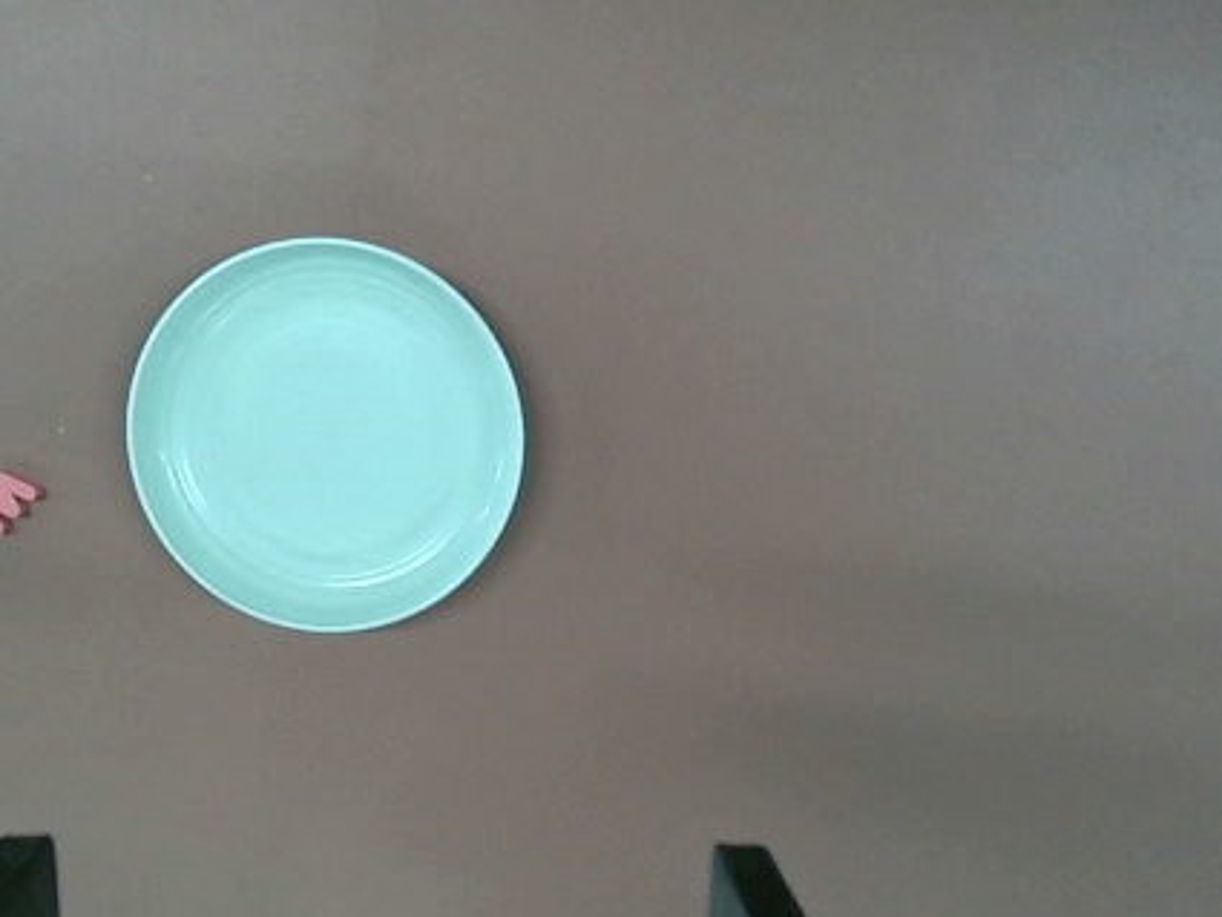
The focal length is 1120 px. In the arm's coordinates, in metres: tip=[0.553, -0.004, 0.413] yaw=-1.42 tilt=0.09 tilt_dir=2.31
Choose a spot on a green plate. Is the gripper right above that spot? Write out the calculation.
Green plate: at (323, 435)
Where the gripper would land: (496, 452)
Gap right in the picture ≈ -0.089 m
Gap up in the picture ≈ 0.006 m
Picture right, in the arm's axes = (cos(yaw), sin(yaw)) = (cos(-1.42), sin(-1.42)) = (0.150, -0.989)
Picture up, in the arm's axes = (-sin(yaw), cos(yaw)) = (0.989, 0.150)
Move = gap right * picture right + gap up * picture up = -0.089 * (0.150, -0.989) + 0.006 * (0.989, 0.150) = (-0.007, 0.089) m
Target = tip + move = (0.553, -0.004) + (-0.007, 0.089) = (0.546, 0.085) m
Length of the move = sqrt((-0.007)^2 + 0.089^2) = 0.089 m
Lined up (within 0.02 m)? 0.089 >= 0.02, so no
